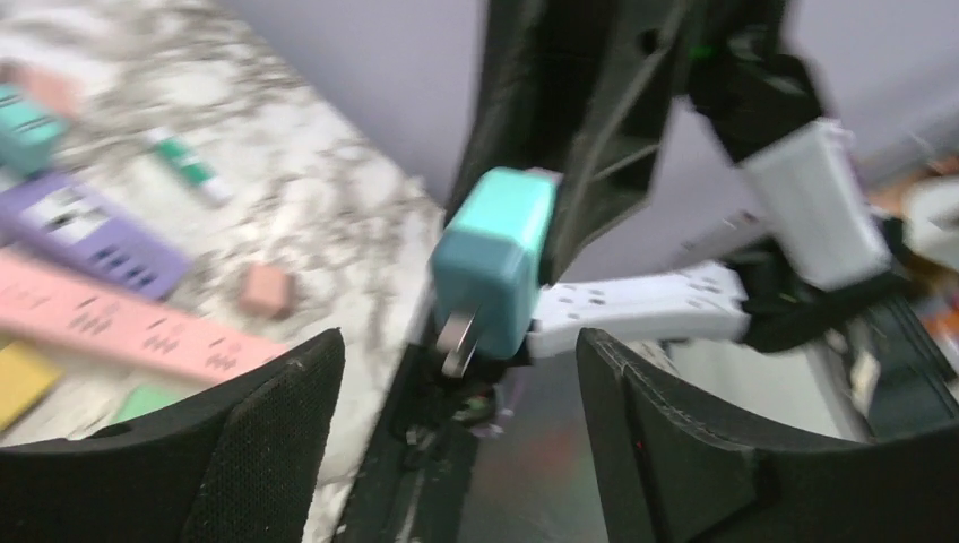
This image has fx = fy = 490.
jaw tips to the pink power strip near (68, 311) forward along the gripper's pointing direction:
10.4 cm
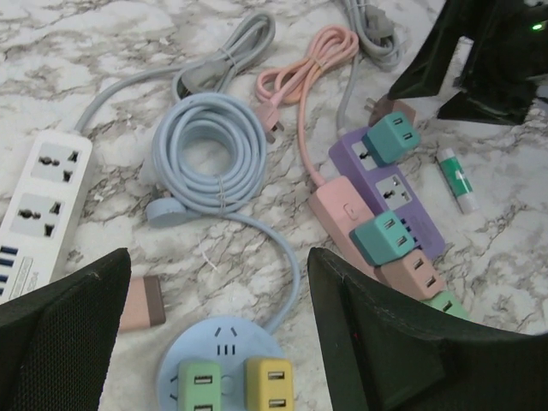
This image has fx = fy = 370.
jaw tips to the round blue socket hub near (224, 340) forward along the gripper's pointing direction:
3.2 cm
